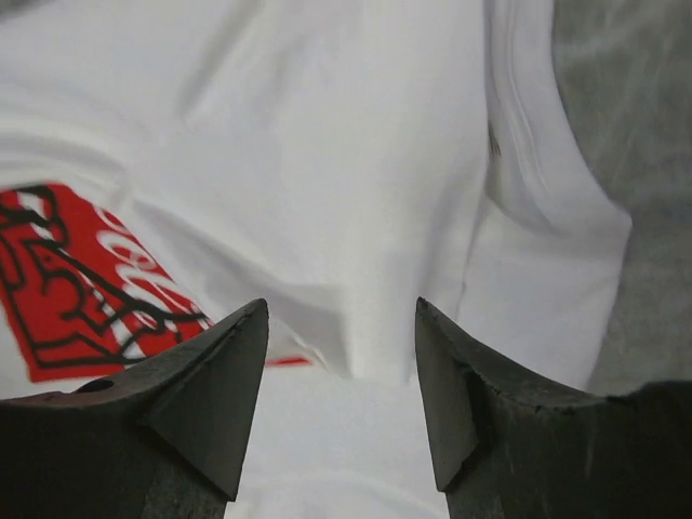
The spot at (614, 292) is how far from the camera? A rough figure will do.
Approx. 22cm
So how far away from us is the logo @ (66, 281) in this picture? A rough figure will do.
Approx. 30cm
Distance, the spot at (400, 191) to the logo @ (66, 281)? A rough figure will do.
Approx. 24cm
